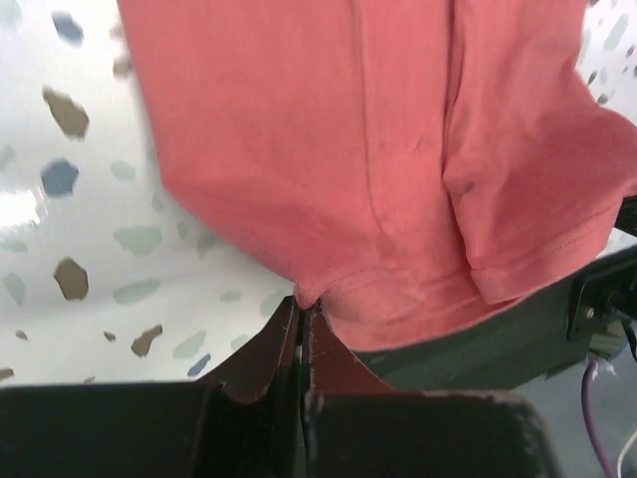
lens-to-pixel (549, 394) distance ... 16in.
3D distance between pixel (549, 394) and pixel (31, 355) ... 18in.
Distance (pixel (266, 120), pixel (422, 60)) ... 4in.
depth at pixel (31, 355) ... 7in.
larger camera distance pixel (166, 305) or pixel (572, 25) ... Pixel (572, 25).
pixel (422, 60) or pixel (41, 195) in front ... Pixel (41, 195).
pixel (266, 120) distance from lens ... 7in.
